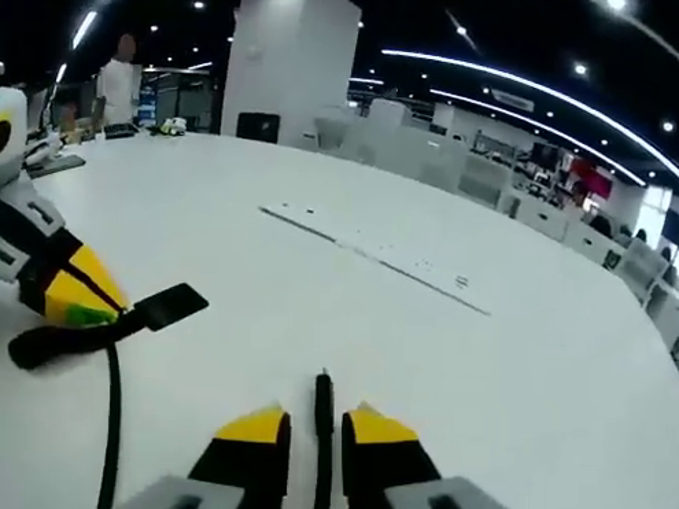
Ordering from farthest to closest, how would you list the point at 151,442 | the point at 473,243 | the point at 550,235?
the point at 550,235 → the point at 473,243 → the point at 151,442

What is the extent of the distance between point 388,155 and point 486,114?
576.4cm

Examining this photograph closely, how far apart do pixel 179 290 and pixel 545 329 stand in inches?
12.98

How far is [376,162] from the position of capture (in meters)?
1.011

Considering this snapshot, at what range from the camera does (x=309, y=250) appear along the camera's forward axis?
0.279 meters

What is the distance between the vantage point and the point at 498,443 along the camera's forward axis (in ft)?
0.379

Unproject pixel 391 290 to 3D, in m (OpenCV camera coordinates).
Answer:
(0.045, 0.030, 0.242)

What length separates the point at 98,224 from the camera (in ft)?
0.793

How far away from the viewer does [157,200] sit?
1.080ft

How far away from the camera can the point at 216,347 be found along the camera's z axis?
0.478ft

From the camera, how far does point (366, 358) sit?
0.538 feet

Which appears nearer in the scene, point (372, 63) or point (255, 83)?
point (255, 83)

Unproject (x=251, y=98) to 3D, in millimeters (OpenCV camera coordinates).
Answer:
(-892, -1686, 2654)

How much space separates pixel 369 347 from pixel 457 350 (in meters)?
0.067

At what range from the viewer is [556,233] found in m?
1.712

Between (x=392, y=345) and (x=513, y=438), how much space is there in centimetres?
10.1

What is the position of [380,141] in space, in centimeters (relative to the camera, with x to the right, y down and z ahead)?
(15.7, -41.5, 100.3)

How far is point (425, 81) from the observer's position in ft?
15.577

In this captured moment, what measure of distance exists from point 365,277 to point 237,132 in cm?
277.4

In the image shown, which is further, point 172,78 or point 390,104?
point 172,78

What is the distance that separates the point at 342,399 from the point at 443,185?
843 millimetres

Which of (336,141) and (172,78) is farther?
(172,78)

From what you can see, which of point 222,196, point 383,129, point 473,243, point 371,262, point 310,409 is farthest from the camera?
point 383,129
